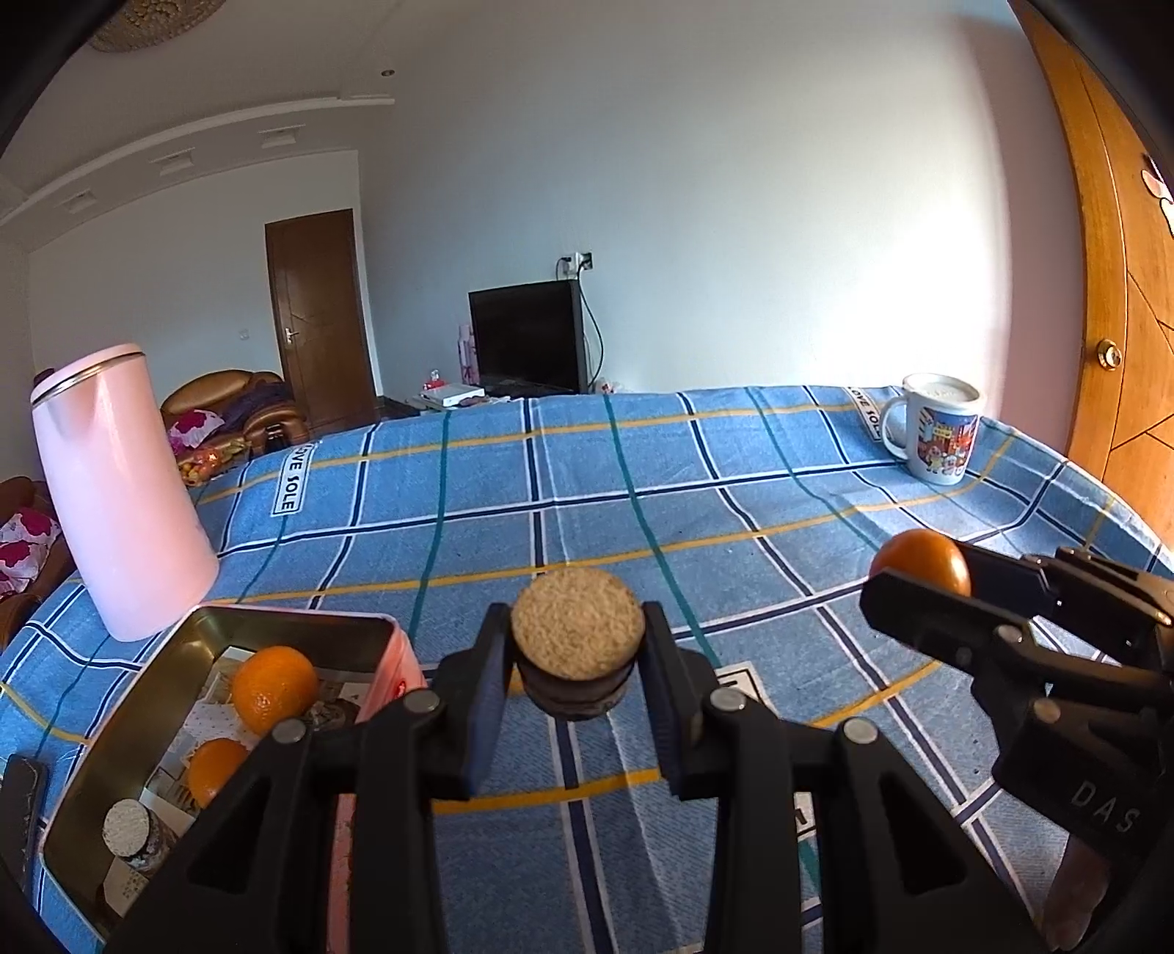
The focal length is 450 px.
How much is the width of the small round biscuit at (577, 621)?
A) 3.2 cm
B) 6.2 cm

A

